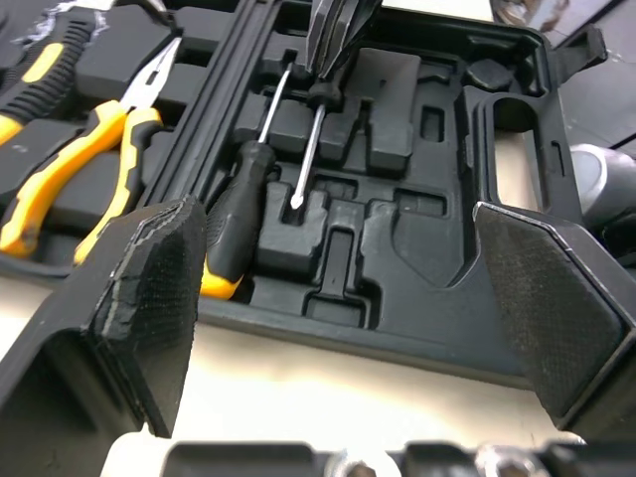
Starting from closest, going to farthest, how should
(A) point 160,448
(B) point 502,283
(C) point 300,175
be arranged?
(B) point 502,283, (A) point 160,448, (C) point 300,175

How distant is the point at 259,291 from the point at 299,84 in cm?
13.6

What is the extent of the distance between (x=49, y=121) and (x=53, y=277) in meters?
0.091

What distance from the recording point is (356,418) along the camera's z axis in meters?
0.164

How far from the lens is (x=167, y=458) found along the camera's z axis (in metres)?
0.046

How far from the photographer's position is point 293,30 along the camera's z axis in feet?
0.901

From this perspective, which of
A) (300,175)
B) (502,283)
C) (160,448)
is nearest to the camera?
(502,283)

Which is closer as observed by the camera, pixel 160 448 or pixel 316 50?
pixel 160 448

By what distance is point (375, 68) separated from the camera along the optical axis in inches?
9.65

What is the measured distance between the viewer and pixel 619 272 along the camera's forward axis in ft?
0.209

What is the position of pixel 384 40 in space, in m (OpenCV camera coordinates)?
(0.046, -0.138, 0.272)

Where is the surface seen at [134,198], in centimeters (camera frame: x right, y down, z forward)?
(-8.6, -1.9, 18.3)

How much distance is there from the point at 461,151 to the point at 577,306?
0.576 ft

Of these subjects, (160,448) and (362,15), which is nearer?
(160,448)

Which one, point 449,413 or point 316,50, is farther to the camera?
point 316,50

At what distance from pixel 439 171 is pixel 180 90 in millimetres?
154

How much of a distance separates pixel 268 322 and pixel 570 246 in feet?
0.361

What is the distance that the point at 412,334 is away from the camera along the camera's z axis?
0.522 ft

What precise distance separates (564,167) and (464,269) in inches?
3.10

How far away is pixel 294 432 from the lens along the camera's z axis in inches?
6.34

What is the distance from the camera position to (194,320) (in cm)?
8.7

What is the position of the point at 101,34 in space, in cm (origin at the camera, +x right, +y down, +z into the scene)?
(-13.1, -12.4, 23.5)

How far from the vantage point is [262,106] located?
0.223m
